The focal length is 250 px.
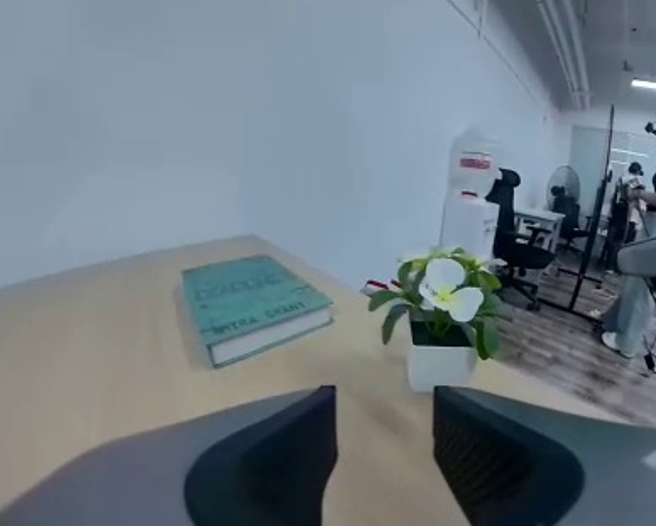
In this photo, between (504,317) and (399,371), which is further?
(504,317)

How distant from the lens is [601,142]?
2.592 m

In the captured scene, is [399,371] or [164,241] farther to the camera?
[164,241]

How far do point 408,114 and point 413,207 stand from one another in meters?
0.476

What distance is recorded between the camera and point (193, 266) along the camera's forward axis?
549 millimetres

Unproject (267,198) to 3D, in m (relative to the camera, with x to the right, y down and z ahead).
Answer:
(-0.201, -0.211, 0.842)

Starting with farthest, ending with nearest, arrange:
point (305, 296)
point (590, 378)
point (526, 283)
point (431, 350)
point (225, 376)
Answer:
point (526, 283) → point (590, 378) → point (305, 296) → point (225, 376) → point (431, 350)

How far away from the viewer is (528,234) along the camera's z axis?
6.278 feet

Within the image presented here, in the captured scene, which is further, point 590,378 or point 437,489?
point 590,378

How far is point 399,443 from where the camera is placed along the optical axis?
17.2 cm

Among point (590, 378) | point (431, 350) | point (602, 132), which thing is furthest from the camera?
point (602, 132)

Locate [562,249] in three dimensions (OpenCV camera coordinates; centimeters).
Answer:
(371.2, -25.1, 303.6)

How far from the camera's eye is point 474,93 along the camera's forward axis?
54.50 inches

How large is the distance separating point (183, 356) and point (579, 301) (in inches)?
115.52

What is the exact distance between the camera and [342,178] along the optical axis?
98.6 cm

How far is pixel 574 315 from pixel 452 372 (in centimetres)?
241.4

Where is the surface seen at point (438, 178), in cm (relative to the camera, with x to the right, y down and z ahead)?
(63.9, -51.2, 137.4)

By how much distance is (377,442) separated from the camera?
176 millimetres

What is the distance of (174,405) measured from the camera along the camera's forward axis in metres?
0.211

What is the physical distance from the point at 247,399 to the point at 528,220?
2.620 metres

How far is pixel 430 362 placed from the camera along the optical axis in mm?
206

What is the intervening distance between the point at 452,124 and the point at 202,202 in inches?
55.80

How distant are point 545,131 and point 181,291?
4.478m
